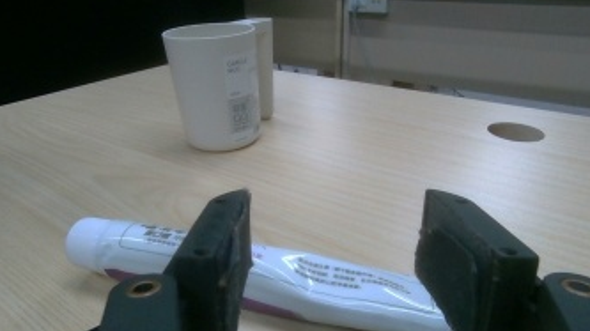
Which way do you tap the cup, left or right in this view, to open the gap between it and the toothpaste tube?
left
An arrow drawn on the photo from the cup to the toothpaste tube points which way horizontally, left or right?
right
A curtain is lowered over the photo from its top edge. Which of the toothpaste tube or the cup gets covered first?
the cup
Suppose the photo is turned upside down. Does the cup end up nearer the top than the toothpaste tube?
no
